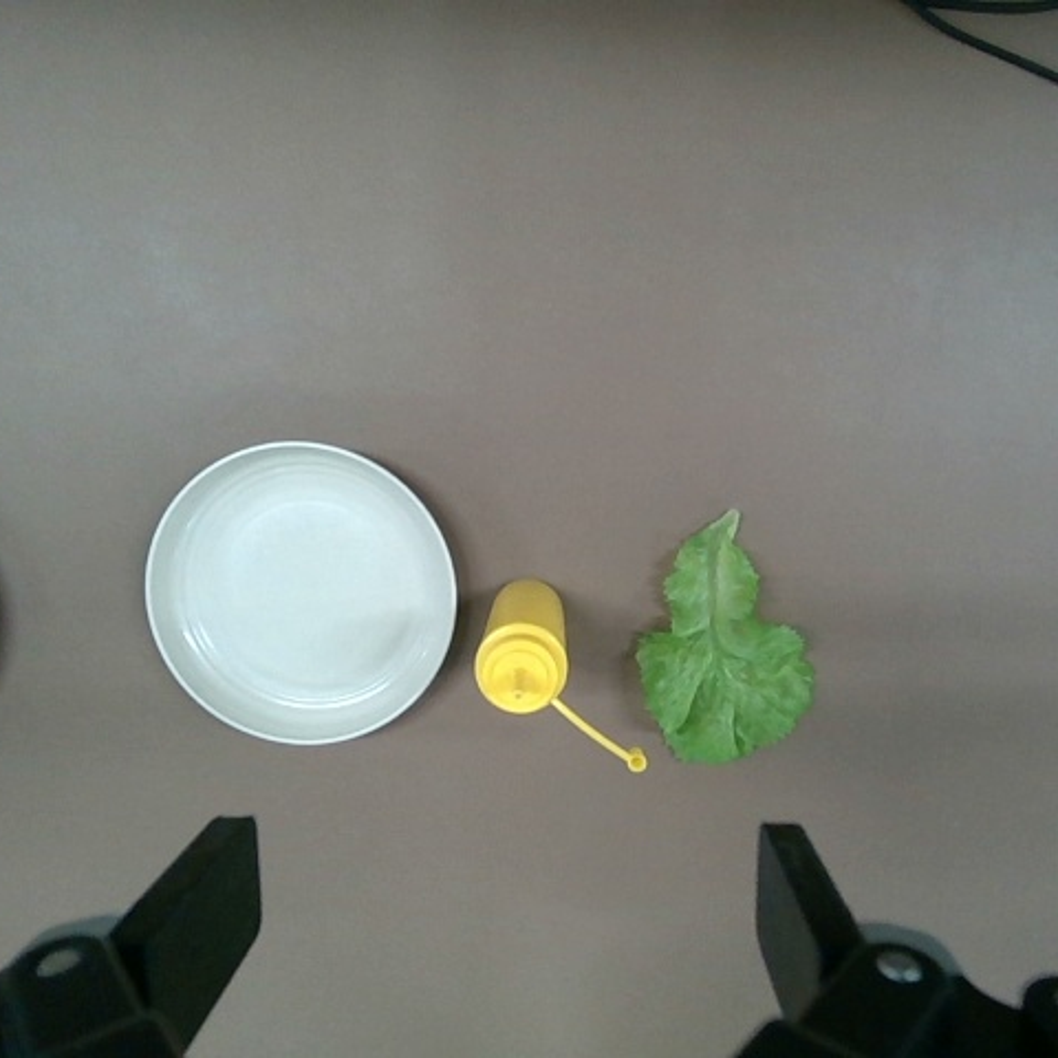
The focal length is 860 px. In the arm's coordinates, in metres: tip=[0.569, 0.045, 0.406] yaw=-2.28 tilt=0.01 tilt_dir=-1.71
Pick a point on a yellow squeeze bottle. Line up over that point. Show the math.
Yellow squeeze bottle: pixel (521, 646)
Where the gripper would land: (542, 556)
Offset right in the image ~ -0.009 m
Offset up in the image ~ -0.026 m
Image right, in the arm's axes = (cos(yaw), sin(yaw)) = (cos(-2.28), sin(-2.28)) = (-0.651, -0.759)
Image up, in the arm's axes = (-sin(yaw), cos(yaw)) = (0.759, -0.651)
Move = offset right * image right + offset up * image up = -0.009 * (-0.651, -0.759) + (-0.026) * (0.759, -0.651) = (-0.014, 0.024) m
Goal = tip + move = (0.569, 0.045) + (-0.014, 0.024) = (0.555, 0.069) m
Distance to move = sqrt((-0.014)**2 + 0.024**2) = 0.028 m
Lined up already (within 0.02 m)? 0.028 >= 0.02, so no
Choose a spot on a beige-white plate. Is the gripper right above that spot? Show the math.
Beige-white plate: pixel (303, 594)
Where the gripper would land: (542, 556)
Offset right in the image ~ -0.158 m
Offset up in the image ~ -0.022 m
Image right, in the arm's axes = (cos(yaw), sin(yaw)) = (cos(-2.28), sin(-2.28)) = (-0.651, -0.759)
Image up, in the arm's axes = (-sin(yaw), cos(yaw)) = (0.759, -0.651)
Move = offset right * image right + offset up * image up = -0.158 * (-0.651, -0.759) + (-0.022) * (0.759, -0.651) = (0.086, 0.134) m
Goal = tip + move = (0.569, 0.045) + (0.086, 0.134) = (0.655, 0.179) m
Distance to move = sqrt(0.086**2 + 0.134**2) = 0.159 m
Lined up (within 0.02 m)? 0.159 >= 0.02, so no
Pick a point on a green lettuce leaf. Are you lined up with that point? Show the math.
Green lettuce leaf: pixel (724, 662)
Where the gripper would land: (542, 556)
Offset right in the image ~ 0.121 m
Offset up in the image ~ -0.073 m
Image right, in the arm's axes = (cos(yaw), sin(yaw)) = (cos(-2.28), sin(-2.28)) = (-0.651, -0.759)
Image up, in the arm's axes = (-sin(yaw), cos(yaw)) = (0.759, -0.651)
Move = offset right * image right + offset up * image up = 0.121 * (-0.651, -0.759) + (-0.073) * (0.759, -0.651) = (-0.134, -0.044) m
Goal = tip + move = (0.569, 0.045) + (-0.134, -0.044) = (0.435, 0.001) m
Distance to move = sqrt((-0.134)**2 + (-0.044)**2) = 0.141 m
Lined up (within 0.02 m)? 0.141 >= 0.02, so no
